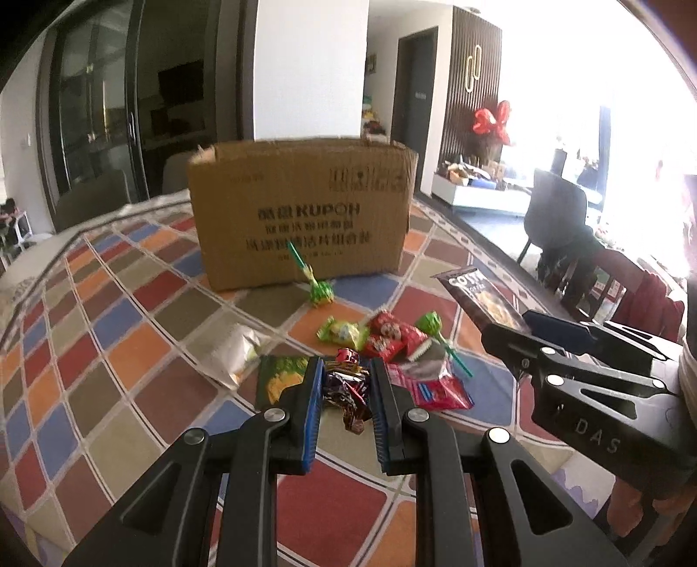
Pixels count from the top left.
Question: distance from camera to point <332, 230>?
Answer: 0.274 m

Question: Need depth of point <149, 121> from the camera.
Answer: 2.174 m

Question: The crinkled foil-wrapped candy @ <346, 391> vs point <531, 199>: is the first one nearer the camera?
Answer: yes

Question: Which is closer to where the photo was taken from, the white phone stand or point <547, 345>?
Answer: I can't answer that: there isn't a white phone stand in the photo.

Question: Report the depth value at the brown cardboard box.
Answer: 0.251 m

Question: Is a dark green packet visible?
Answer: yes

Question: the depth at the green lollipop @ <320, 290>?
Answer: 0.270 m

